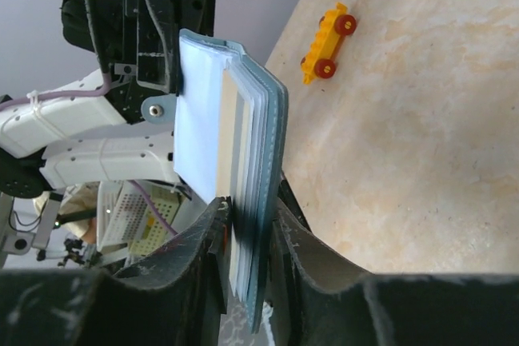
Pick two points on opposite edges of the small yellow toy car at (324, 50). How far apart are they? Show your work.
Physical span ≈ 11.6 cm
Edge pixels: (309, 83), (346, 7)
Span in the image = √((346 − 309)² + (83 − 7)²) = 85 px
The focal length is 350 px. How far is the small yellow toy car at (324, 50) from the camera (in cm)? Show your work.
Distance = focal length × physical span ÷ span in the image = 350 × 11.6 ÷ 85 = 47.8 cm
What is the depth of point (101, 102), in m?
0.40
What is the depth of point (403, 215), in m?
0.31
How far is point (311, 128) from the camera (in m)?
0.50
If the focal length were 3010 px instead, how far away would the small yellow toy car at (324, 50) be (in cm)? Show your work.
Distance = focal length × physical span ÷ span in the image = 3010 × 11.6 ÷ 85 = 410.8 cm
